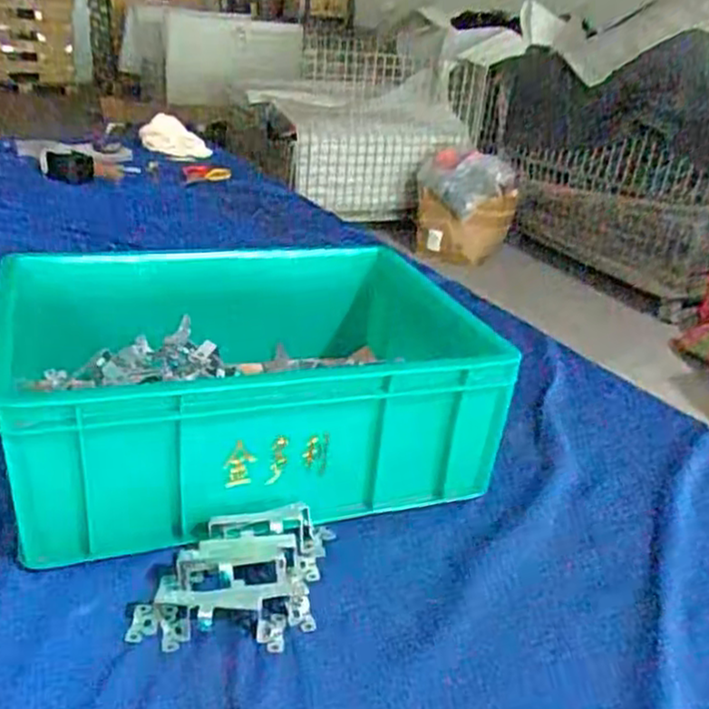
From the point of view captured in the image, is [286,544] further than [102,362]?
No

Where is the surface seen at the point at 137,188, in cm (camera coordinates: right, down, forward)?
(-45.4, -34.6, 154.1)

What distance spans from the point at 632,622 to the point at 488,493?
0.528ft

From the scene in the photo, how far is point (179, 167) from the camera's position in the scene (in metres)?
1.700

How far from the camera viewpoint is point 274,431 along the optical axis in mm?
550

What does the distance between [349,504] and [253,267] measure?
0.997ft

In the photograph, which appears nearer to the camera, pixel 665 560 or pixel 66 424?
pixel 66 424

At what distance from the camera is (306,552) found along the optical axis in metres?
0.559

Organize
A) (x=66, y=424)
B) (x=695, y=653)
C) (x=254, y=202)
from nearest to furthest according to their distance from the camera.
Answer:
1. (x=66, y=424)
2. (x=695, y=653)
3. (x=254, y=202)

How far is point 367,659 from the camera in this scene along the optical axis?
0.494 m

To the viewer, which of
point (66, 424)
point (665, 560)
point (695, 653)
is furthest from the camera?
point (665, 560)

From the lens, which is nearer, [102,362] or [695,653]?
[695,653]

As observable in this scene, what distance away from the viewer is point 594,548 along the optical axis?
61.1 cm

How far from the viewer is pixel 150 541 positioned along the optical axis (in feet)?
1.814

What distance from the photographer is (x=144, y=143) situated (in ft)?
5.887

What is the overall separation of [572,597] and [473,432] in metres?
0.154

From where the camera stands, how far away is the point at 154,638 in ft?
1.578

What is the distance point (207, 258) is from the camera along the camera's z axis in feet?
2.529

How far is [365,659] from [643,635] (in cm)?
21.5

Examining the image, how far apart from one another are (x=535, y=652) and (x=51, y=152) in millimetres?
1388

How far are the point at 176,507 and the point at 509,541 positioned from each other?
0.277m

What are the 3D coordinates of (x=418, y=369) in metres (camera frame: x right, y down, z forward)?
(0.049, 0.012, 0.559)

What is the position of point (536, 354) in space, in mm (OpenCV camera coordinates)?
(230, 2, 920)
